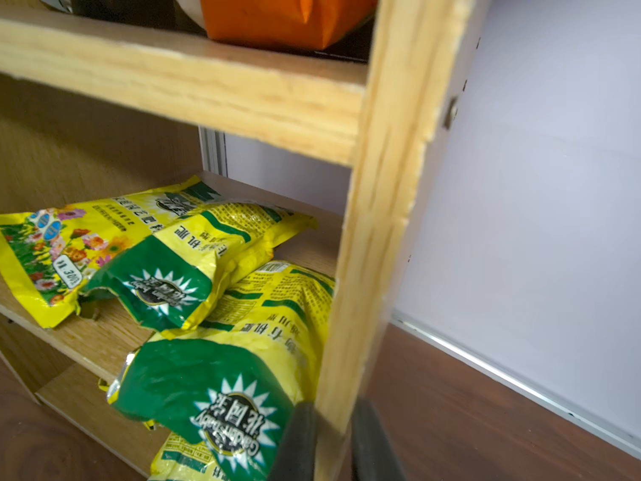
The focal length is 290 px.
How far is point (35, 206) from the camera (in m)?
0.237
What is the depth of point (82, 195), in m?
0.259
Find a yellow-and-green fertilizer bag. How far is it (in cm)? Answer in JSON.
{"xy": [222, 382], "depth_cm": 12.9}
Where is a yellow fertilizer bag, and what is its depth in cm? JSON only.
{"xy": [169, 279], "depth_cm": 16.3}
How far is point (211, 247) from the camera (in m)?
0.183
